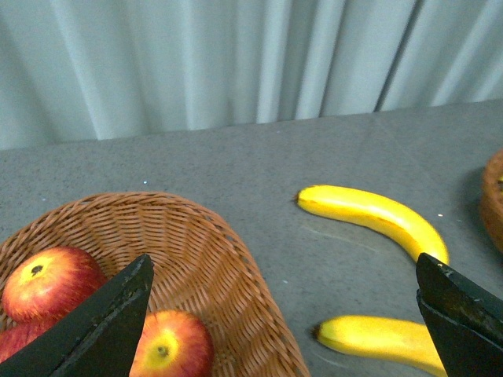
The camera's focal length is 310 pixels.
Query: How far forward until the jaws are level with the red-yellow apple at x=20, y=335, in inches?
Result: 2.2 inches
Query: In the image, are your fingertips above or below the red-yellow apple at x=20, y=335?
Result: Above
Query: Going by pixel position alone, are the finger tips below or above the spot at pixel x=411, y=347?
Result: Above
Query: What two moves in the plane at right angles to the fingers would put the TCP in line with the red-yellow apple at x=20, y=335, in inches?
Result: Left 6.4 inches and down 4.6 inches
